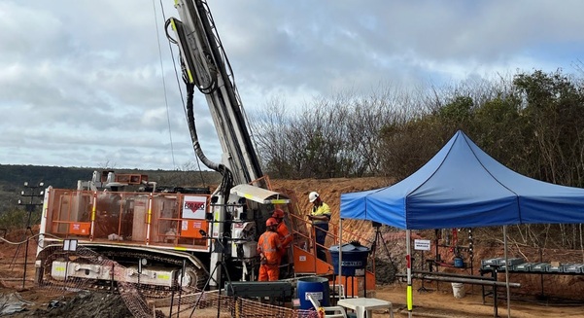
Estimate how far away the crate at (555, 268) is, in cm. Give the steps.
Edge pixels: (545, 267), (563, 267)
Real span ≈ 35.6 cm
Apparent span = 563 − 545 = 18 px
Focal length ≈ 510 px
Distance from the camera = focal length × real span / apparent span = 510 × 35.6 / 18 = 1008.7 cm
